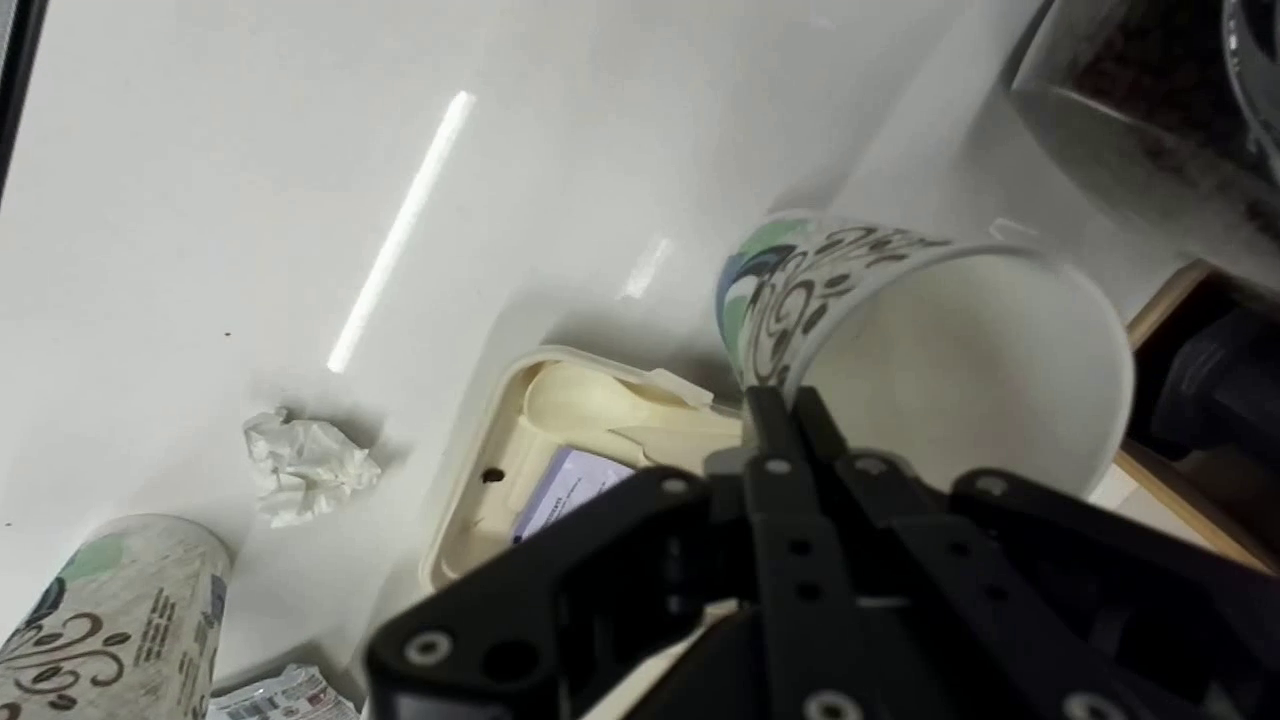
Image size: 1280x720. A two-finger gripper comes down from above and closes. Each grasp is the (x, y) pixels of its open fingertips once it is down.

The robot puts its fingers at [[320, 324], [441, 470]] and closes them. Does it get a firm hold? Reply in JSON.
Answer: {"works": false, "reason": "misses"}

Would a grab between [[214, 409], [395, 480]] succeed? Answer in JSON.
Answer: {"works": true}

